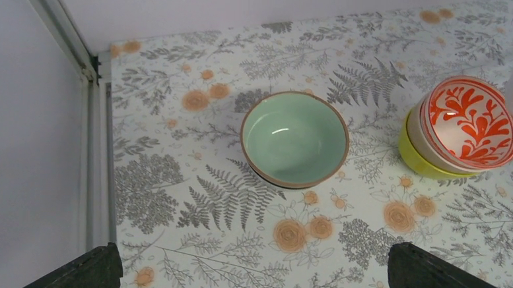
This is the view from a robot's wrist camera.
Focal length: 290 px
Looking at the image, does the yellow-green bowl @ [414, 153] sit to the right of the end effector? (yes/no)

yes

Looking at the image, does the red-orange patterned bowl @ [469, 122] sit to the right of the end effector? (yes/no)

yes

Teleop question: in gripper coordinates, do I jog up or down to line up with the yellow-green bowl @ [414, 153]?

down

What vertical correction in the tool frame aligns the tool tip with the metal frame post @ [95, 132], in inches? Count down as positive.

3.2

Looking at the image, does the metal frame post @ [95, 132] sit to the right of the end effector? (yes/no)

no

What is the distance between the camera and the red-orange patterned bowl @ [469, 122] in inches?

14.5

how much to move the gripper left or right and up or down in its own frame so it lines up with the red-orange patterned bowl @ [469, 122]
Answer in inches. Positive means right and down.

11.2, 1.7

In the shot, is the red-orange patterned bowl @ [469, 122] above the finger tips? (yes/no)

yes

